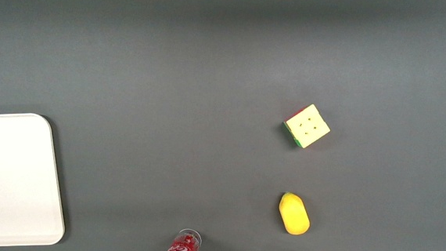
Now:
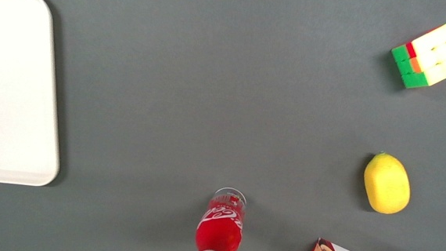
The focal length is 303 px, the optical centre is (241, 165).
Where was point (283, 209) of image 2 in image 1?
[228, 239]
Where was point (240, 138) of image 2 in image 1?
[189, 193]
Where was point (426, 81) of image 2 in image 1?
[301, 145]
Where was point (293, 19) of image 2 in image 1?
[213, 110]
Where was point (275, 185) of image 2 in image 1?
[219, 223]
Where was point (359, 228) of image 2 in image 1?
[284, 246]
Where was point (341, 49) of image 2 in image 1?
[249, 126]
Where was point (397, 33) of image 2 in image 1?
[285, 111]
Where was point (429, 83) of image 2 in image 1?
[303, 146]
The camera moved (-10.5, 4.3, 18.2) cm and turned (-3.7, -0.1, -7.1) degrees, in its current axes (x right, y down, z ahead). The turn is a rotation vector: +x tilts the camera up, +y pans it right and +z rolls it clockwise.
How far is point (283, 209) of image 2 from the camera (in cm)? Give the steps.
Same point in image 1: (228, 239)
Lens distortion: small
With the camera's turn undone = (228, 239) rotated by (3.7, 0.1, 7.1) degrees = (221, 217)
Parallax in x = 221 - 283 = -62 px
Pixels from centre = 221 - 241 = -20 px
Depth = (focal length * move right - pixels from centre * move ahead) / parallax = (303 * (-10.5) - (-20) * 18.2) / (-62) = (-3181.5 - (-364)) / (-62) = -2817.5 / (-62) = 45.4 cm
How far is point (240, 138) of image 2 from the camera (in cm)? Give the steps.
Same point in image 1: (189, 193)
Lens distortion: small
With the camera's turn undone = (189, 193) rotated by (3.7, 0.1, 7.1) degrees = (188, 167)
Parallax in x = 188 - 240 = -52 px
Pixels from centre = 188 - 241 = -53 px
Depth = (focal length * move right - pixels from centre * move ahead) / parallax = (303 * (-10.5) - (-53) * 18.2) / (-52) = (-3181.5 - (-964.6)) / (-52) = -2216.9 / (-52) = 42.6 cm
